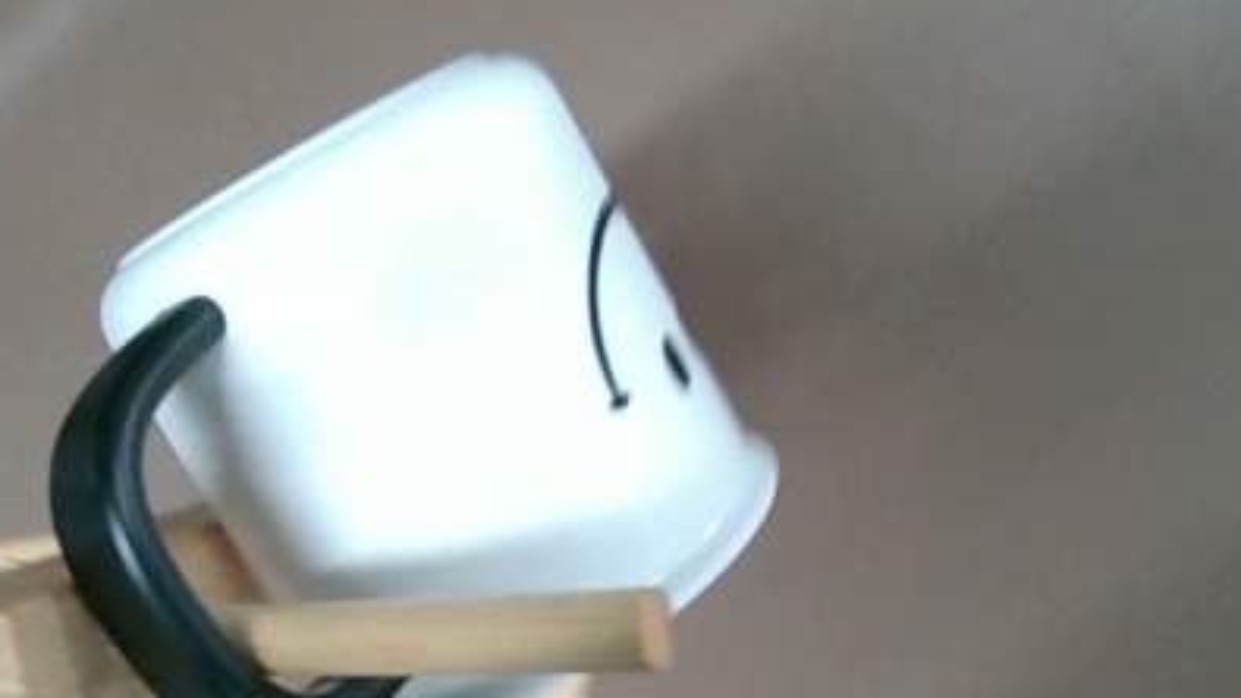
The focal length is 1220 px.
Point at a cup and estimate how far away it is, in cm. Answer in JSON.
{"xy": [460, 397], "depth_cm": 19.7}
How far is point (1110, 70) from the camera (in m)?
0.451
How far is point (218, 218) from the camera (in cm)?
20.2
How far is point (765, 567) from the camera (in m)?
0.476
